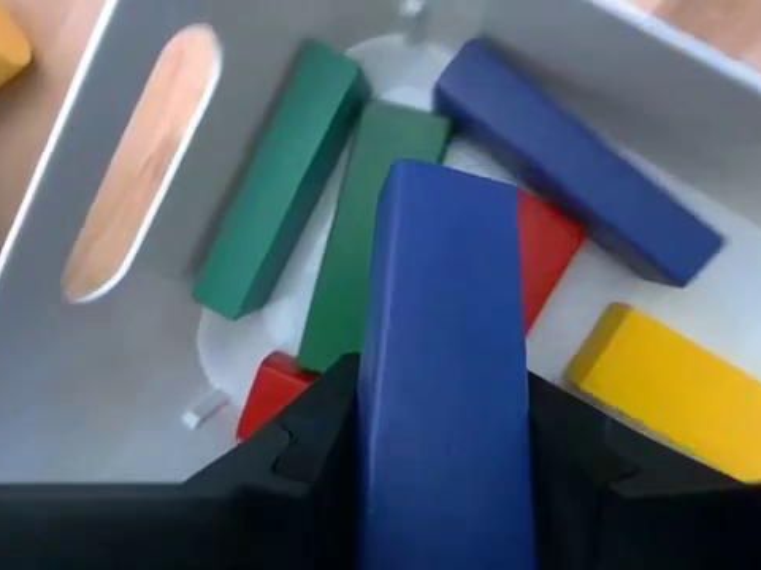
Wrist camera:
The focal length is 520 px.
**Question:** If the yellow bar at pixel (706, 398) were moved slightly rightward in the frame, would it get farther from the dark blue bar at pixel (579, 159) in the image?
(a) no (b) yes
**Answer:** (b)

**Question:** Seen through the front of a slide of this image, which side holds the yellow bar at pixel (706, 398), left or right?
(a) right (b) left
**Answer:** (a)

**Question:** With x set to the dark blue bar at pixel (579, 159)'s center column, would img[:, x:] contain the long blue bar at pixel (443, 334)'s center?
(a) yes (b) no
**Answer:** (b)

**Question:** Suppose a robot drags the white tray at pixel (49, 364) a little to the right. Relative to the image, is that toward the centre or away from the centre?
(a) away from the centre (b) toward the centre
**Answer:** (b)

